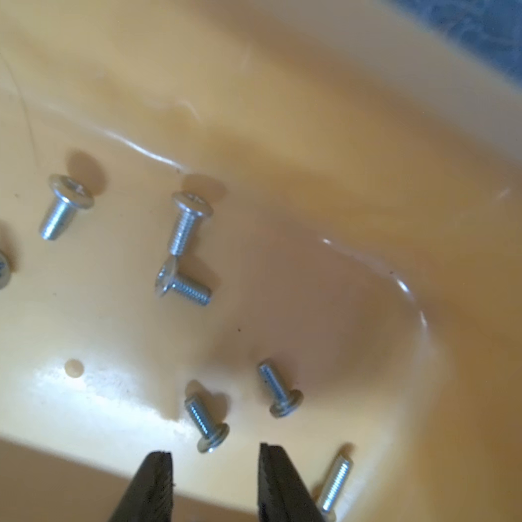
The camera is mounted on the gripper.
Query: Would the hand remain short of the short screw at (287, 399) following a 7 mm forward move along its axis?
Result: yes
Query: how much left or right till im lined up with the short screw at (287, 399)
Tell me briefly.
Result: Roughly 22 mm right.
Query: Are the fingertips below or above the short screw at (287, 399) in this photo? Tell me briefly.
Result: In the photo, the fingertips are below the short screw at (287, 399).
